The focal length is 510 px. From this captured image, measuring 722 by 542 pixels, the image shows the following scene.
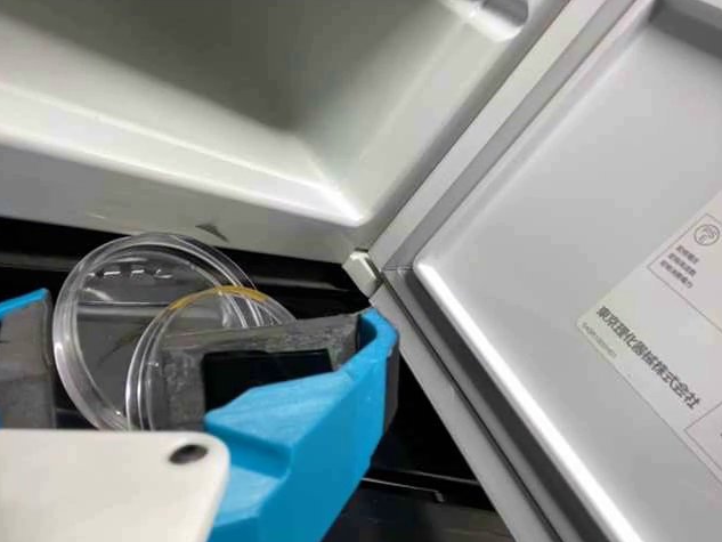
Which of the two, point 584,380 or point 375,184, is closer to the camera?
point 584,380

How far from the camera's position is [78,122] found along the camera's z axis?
0.214m

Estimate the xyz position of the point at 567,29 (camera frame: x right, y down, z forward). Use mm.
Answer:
(102, -120, 257)

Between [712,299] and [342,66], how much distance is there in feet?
0.834

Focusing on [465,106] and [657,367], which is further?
[465,106]

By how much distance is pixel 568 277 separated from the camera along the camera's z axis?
0.791 ft

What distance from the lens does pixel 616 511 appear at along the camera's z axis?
207 millimetres

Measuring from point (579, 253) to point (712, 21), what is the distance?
0.110 m

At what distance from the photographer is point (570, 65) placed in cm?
25.6

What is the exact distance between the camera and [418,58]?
0.304m

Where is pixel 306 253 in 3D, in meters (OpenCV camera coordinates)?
(-0.034, -0.011, 0.315)

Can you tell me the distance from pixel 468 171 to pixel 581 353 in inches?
4.51

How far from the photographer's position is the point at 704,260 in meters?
0.204

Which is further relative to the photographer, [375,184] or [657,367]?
[375,184]

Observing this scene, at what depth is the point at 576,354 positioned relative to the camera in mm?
232

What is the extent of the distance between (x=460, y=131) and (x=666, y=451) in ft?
0.613

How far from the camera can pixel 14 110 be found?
0.193 meters
